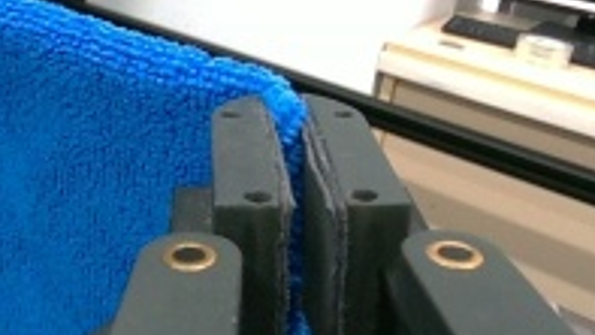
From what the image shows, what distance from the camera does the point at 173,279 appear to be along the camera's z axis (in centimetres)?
6.5

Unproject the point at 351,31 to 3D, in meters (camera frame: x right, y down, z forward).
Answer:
(0.107, -0.276, 1.328)

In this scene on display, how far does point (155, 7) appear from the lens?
1557mm

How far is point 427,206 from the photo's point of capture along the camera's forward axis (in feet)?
4.647

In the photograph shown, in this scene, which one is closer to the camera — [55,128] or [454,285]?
[454,285]

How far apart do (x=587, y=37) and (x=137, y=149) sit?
161.6 centimetres

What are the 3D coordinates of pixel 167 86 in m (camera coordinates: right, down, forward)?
(-0.025, -0.016, 0.125)

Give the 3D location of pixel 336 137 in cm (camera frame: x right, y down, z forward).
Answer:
(0.6, -0.5, 9.9)

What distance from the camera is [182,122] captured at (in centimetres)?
12.7

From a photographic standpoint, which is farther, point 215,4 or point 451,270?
point 215,4

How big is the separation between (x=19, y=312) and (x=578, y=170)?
85.9cm

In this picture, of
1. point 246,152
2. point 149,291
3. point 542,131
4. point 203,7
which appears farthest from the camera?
point 203,7

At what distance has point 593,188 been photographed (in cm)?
89.8

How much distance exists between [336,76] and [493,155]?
0.492 meters

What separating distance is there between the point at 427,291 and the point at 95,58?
0.097 meters

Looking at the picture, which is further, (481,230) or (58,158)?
(481,230)

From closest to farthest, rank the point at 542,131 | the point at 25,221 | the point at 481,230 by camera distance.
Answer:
1. the point at 25,221
2. the point at 542,131
3. the point at 481,230

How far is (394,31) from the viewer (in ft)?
4.436

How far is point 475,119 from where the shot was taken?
1261mm

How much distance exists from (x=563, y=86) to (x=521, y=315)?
1.242 meters

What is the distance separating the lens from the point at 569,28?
5.332ft

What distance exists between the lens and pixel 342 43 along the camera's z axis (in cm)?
134.6

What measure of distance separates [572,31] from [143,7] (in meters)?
1.033
